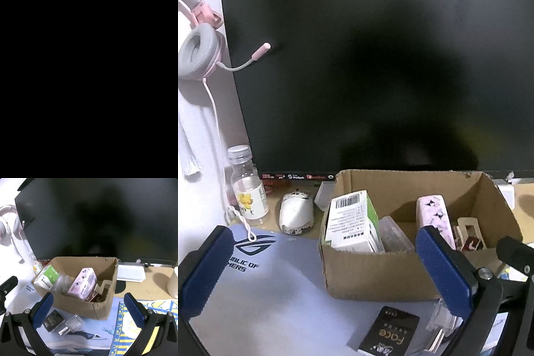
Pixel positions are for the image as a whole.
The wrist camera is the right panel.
To fit around the white mouse at x=296, y=213, the fingers should spread 0.060m.
When the pink tissue pack at x=434, y=213 and the green-and-white carton at x=351, y=220 are compared by camera distance, the farther is the pink tissue pack.
Of the open cardboard box at x=374, y=272 and the small bottle at x=248, y=191, nearest the camera position is the open cardboard box.
